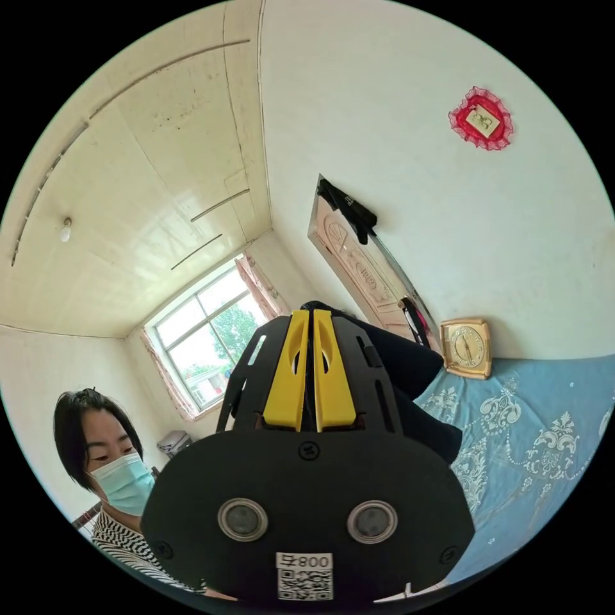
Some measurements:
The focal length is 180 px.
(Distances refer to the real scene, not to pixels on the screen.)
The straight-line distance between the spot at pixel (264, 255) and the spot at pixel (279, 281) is sixty-four centimetres.
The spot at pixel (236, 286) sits three hundred eighty centimetres from the camera.
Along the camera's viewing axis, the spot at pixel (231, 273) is three hundred eighty-three centimetres out.
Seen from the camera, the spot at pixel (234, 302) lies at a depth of three hundred seventy-eight centimetres.
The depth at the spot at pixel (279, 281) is three hundred thirty-seven centimetres.
